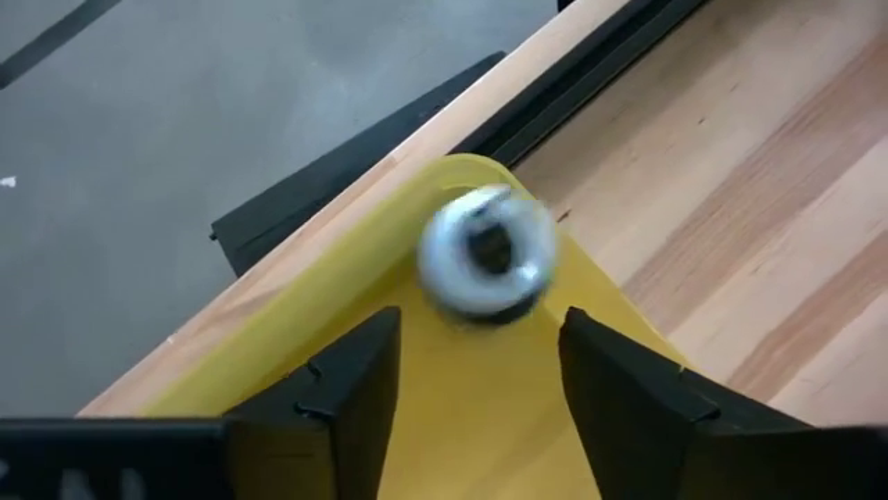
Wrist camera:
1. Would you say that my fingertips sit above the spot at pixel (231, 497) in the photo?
yes
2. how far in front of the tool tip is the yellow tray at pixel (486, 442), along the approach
5.1 centimetres
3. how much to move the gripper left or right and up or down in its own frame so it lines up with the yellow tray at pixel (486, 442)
right 0.6 centimetres, then down 8.1 centimetres
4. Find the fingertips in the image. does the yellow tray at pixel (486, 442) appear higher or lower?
lower
